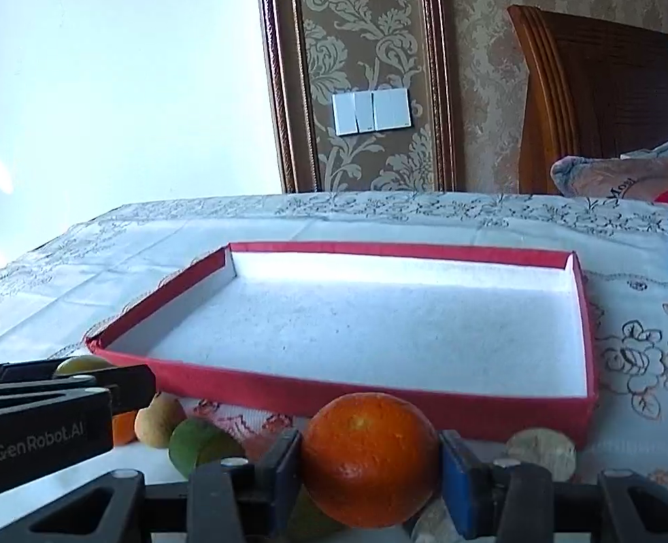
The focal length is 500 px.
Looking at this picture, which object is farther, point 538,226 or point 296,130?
point 296,130

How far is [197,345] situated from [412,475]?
11.28 inches

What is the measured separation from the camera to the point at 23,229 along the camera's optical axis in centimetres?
96.6

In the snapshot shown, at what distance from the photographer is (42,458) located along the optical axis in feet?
0.35

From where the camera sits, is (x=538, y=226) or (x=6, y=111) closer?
(x=538, y=226)

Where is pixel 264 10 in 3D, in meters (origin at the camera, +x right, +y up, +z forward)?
(-0.145, 0.526, 0.920)

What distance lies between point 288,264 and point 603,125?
3.706ft

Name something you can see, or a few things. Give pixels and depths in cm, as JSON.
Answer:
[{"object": "green fruit", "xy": [198, 444], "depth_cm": 23.1}, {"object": "tan ball", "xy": [159, 420], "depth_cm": 26.4}]

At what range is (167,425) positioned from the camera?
0.27 m

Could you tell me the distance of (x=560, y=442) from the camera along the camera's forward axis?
7.62 inches

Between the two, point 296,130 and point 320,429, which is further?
point 296,130

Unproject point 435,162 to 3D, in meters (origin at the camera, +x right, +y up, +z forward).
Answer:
(0.234, 0.258, 1.159)

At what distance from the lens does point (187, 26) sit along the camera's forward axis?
937mm

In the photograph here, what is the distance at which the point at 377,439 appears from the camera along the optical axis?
120 mm

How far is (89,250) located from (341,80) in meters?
0.63

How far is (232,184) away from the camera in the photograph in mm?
1075

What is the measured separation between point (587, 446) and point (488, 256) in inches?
7.76

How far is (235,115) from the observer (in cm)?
102.2
